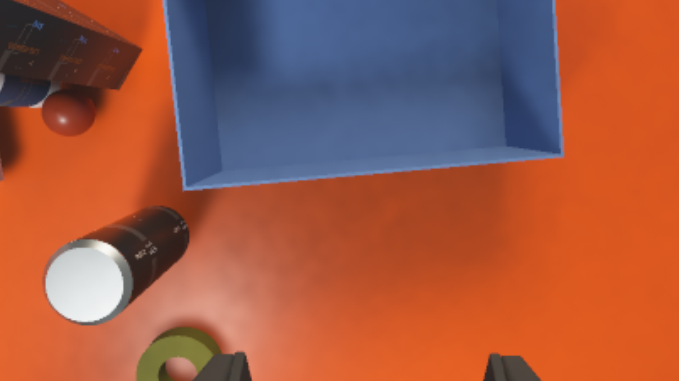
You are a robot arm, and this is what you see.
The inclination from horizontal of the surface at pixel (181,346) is 1 deg.
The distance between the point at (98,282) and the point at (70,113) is 0.153 m.
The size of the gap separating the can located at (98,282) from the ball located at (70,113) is 0.075 m.
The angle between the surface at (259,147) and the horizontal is 0 deg.
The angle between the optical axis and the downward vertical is 8 deg.
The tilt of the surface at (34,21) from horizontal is 90 deg.
